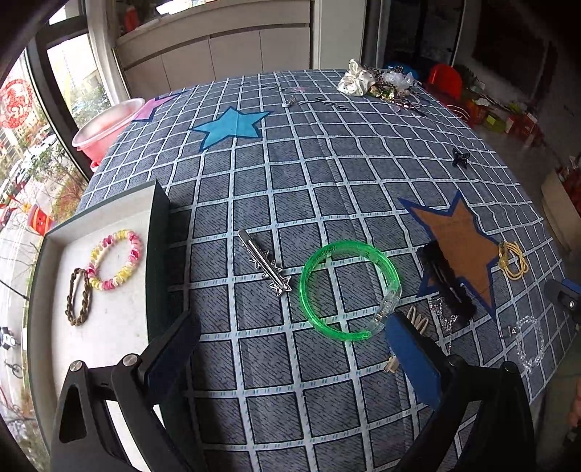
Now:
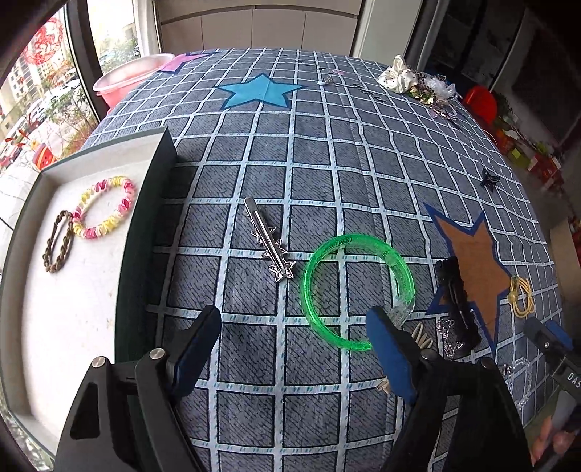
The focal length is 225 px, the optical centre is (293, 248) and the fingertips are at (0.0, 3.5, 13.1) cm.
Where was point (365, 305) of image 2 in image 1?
[358, 301]
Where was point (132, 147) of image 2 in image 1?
[128, 202]
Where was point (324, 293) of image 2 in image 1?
[321, 297]
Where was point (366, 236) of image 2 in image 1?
[348, 242]
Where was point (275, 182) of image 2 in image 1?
[261, 210]
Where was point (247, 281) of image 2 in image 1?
[253, 300]
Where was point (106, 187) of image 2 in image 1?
[113, 241]
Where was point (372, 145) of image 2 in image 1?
[341, 155]
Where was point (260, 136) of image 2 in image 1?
[239, 171]
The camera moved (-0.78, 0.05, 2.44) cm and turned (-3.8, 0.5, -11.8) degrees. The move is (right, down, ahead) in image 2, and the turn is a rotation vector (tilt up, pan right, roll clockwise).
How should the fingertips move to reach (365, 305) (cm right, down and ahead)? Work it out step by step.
Match in image 1: (358, 301)
Lens distortion: small
Corrected for the turn = (358, 301) rotated by (3.8, -0.5, 11.8) degrees = (344, 297)
Parallax in x = 344 - 365 = -21 px
Pixels from centre = 344 - 293 = 51 px
Depth = (focal length * move right - pixels from centre * move ahead) / parallax = (225 * (-0.78) - 51 * 2.44) / (-21) = (-175.5 - 124.44) / (-21) = -299.94 / (-21) = 14.3 cm
Right of the camera ≈ 4.9 cm
Down from the camera ≈ 3.9 cm
From the fingertips = (right, down, depth) - fingertips = (4.9, 3.9, 14.3) - (0.0, 3.5, 13.1) = (4.9, 0.4, 1.2) cm
Between the fingers? maybe
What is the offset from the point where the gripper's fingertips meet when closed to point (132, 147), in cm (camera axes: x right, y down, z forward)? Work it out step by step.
Match in image 1: (128, 202)
Lens distortion: too large to triangulate
Depth by eye ≈ 16.0 cm
Right of the camera ≈ -15.6 cm
Down from the camera ≈ -9.8 cm
From the fingertips = (right, down, depth) - fingertips = (-15.6, -9.8, 16.0) - (0.0, 3.5, 13.1) = (-15.6, -13.3, 2.9) cm
Between the fingers? no
